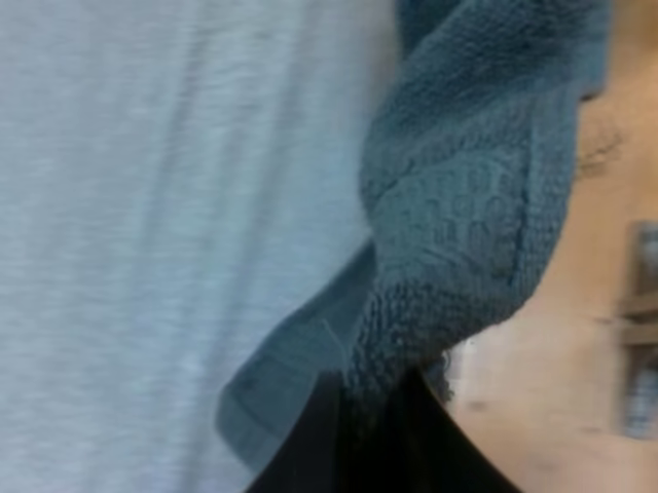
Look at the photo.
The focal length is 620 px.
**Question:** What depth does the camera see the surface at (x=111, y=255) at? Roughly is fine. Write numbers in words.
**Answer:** Sixteen inches

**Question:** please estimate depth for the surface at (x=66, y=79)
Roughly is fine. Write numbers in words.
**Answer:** Seventeen inches

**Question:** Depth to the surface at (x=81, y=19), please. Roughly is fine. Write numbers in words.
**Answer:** Seventeen inches

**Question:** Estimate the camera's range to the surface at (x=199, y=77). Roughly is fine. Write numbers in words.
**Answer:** Seventeen inches

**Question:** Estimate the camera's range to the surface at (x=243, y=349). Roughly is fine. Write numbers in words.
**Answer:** Sixteen inches

